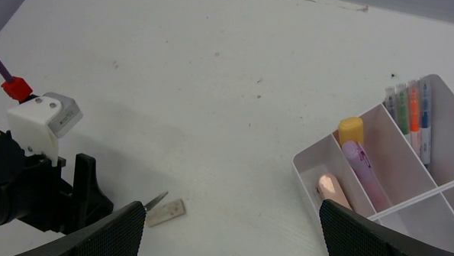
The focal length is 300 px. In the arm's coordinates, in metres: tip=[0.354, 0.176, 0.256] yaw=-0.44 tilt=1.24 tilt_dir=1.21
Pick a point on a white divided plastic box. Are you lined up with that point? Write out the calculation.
White divided plastic box: pixel (423, 196)
Going straight down, the gripper lands at: (274, 245)
Gap right in the picture ≈ 0.140 m
Gap up in the picture ≈ 0.029 m
Picture right, in the arm's axes = (cos(yaw), sin(yaw)) = (cos(-0.44), sin(-0.44)) = (0.905, -0.426)
Picture up, in the arm's axes = (-sin(yaw), cos(yaw)) = (0.426, 0.905)
Move = gap right * picture right + gap up * picture up = 0.140 * (0.905, -0.426) + 0.029 * (0.426, 0.905) = (0.139, -0.033) m
Goal = tip + move = (0.354, 0.176) + (0.139, -0.033) = (0.493, 0.143) m
Distance to move = sqrt(0.139^2 + (-0.033)^2) = 0.143 m
Lined up (within 0.02 m)? 0.143 >= 0.02, so no
